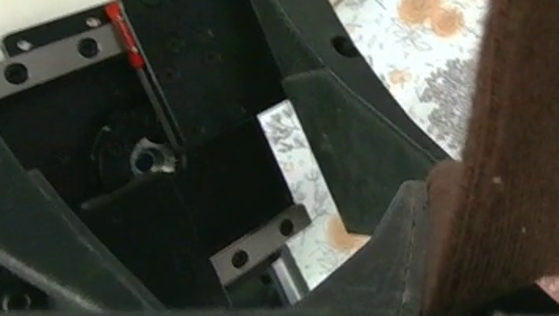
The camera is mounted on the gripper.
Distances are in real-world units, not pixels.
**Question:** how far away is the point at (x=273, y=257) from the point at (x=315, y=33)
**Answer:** Approx. 78mm.

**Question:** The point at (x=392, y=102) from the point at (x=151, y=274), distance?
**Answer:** Approx. 84mm.

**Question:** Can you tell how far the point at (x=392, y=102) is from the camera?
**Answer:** Approx. 202mm.

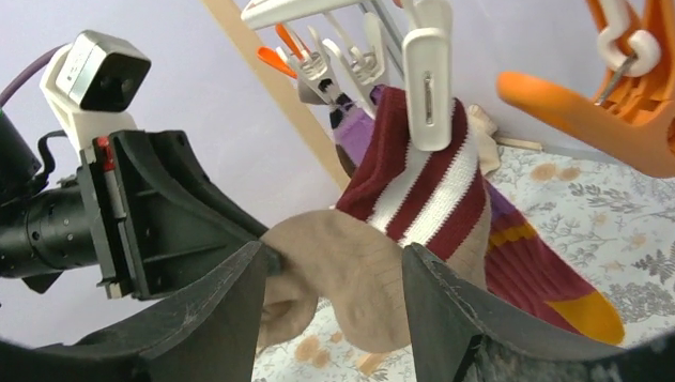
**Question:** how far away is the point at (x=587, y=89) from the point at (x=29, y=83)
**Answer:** Approx. 748mm.

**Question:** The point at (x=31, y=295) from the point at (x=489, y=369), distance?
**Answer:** Approx. 779mm.

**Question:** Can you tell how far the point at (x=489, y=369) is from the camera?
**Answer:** Approx. 67mm.

